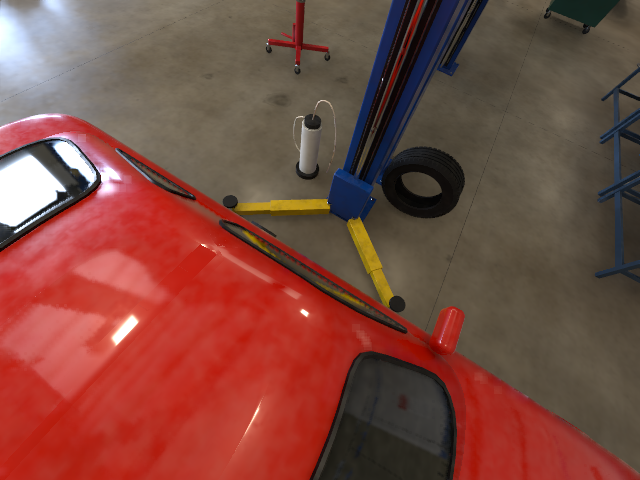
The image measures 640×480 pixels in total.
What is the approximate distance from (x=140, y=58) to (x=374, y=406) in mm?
4233

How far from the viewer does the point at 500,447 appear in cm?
96.9

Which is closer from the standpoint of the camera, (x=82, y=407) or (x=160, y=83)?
(x=82, y=407)

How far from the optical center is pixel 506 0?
5326 mm

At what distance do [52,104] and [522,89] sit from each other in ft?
19.735

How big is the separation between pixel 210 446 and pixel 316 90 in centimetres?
350.7

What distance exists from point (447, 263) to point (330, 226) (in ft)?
3.671

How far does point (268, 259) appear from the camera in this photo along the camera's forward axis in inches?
34.86

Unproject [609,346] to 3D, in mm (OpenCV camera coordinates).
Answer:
(2447, 900, 2089)

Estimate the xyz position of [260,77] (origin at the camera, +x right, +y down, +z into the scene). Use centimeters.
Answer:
(-75.2, -205.3, 312.2)

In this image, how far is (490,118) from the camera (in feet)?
10.941

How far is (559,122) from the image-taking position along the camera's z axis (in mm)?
3495

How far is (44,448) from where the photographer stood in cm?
54.6

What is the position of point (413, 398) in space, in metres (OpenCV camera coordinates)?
(0.327, 0.554, 0.865)

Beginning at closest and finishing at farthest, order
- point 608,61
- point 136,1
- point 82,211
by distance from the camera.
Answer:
point 82,211, point 136,1, point 608,61

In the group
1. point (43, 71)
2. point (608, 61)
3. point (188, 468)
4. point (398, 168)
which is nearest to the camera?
point (188, 468)

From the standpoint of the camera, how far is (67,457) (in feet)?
1.785

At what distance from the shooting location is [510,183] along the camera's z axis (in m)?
2.822

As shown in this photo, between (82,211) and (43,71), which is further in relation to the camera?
(43,71)

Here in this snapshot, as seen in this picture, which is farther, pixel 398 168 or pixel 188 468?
pixel 398 168

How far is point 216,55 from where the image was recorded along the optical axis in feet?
10.541

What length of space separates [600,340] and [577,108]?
141.22 inches

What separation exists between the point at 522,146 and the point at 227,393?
13.437ft
